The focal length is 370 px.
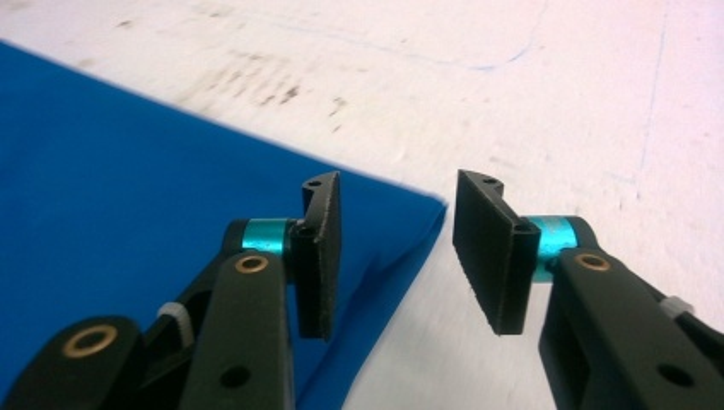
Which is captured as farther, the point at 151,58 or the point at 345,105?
the point at 151,58

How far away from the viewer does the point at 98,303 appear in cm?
15.8

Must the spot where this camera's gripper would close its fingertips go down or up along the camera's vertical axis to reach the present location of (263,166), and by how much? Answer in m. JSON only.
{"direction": "up", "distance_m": 0.026}

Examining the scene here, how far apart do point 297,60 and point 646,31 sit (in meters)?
0.219

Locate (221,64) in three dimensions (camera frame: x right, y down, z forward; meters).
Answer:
(-0.095, -0.095, 0.251)

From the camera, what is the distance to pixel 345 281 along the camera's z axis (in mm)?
148

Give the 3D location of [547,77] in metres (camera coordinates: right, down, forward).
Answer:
(0.107, -0.073, 0.214)

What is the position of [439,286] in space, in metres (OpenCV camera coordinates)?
(0.032, 0.033, 0.152)

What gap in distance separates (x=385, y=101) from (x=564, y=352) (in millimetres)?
173

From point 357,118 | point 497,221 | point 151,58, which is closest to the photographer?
point 497,221

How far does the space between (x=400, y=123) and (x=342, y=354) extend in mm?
123

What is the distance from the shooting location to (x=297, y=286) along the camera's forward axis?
8.3cm

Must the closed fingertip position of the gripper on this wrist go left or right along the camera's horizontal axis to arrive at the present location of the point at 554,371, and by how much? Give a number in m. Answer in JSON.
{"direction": "right", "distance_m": 0.028}

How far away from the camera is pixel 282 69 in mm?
242

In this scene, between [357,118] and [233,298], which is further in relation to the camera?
[357,118]

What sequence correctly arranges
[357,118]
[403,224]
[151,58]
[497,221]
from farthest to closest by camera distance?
[151,58] → [357,118] → [403,224] → [497,221]

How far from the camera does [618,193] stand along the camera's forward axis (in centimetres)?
16.7

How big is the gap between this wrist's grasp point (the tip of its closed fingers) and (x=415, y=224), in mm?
50

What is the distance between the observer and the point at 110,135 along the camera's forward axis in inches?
8.51

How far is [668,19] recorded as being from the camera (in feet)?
0.761

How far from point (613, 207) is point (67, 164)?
11.05 inches

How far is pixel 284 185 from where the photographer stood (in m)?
0.181

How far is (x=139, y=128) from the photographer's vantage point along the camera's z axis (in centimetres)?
21.8

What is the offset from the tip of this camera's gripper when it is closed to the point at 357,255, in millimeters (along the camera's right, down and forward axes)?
(-10, 15, 43)

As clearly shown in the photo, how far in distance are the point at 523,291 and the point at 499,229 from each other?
0.047ft

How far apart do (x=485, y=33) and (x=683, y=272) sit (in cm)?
17.5
